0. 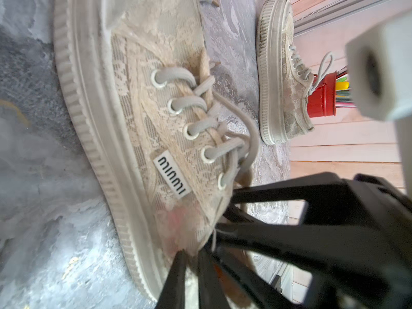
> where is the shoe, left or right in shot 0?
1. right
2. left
1. right
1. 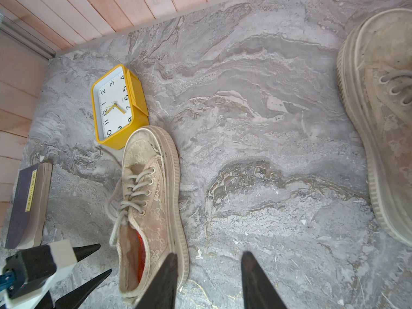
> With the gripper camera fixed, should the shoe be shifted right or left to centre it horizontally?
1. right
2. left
2. left
